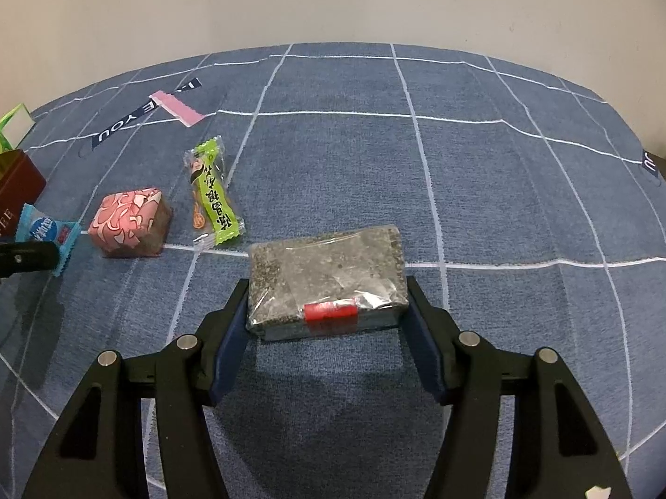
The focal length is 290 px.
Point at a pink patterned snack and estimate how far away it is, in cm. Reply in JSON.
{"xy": [129, 225], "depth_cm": 12.7}
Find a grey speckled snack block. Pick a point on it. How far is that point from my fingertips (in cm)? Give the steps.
Where the fingertips would meet: pixel (326, 289), depth ≈ 12.9 cm
Grey speckled snack block: pixel (337, 282), depth ≈ 9.9 cm
Ahead = object depth - fingertip depth = 9.9 - 12.9 = -3.0 cm
Right of the fingertips ≈ 0.4 cm
Down from the fingertips ≈ -1.1 cm
Distance = √(ahead² + right² + down²) = √((-3.0)² + 0.4² + (-1.1)²) = 3.2 cm
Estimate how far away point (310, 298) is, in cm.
9.6
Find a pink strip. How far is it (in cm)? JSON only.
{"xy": [183, 113], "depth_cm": 23.5}
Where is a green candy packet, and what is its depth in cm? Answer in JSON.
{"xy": [222, 225], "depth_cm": 14.4}
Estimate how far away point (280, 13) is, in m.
0.297
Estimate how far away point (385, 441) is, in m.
0.083
